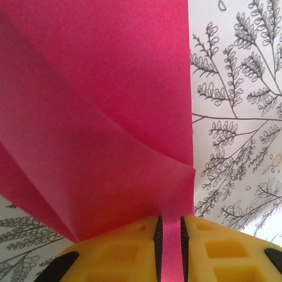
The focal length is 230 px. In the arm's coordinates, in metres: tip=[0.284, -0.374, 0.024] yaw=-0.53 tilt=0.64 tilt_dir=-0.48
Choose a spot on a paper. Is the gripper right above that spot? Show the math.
Paper: pixel (96, 117)
Going straight down, the gripper lands at: (164, 217)
Error right in the image ≈ -0.022 m
Error up in the image ≈ 0.050 m
Image right, in the arm's axes = (cos(yaw), sin(yaw)) = (cos(-0.53), sin(-0.53)) = (0.863, -0.506)
Image up, in the arm's axes = (-sin(yaw), cos(yaw)) = (0.506, 0.863)
Move = error right × image right + error up × image up = -0.022 × (0.863, -0.506) + 0.050 × (0.506, 0.863) = (0.006, 0.054) m
Goal = tip + move = (0.284, -0.374) + (0.006, 0.054) = (0.290, -0.320) m
Length of the move = √(0.006² + 0.054²) = 0.054 m
Lined up (within 0.02 m)? 0.054 ≥ 0.02, so no
